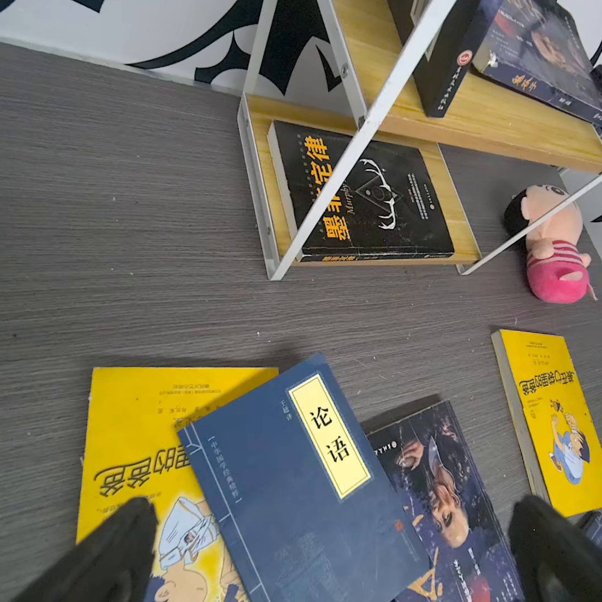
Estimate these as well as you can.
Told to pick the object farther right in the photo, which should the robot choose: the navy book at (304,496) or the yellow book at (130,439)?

the navy book

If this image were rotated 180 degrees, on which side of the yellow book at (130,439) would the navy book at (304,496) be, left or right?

left

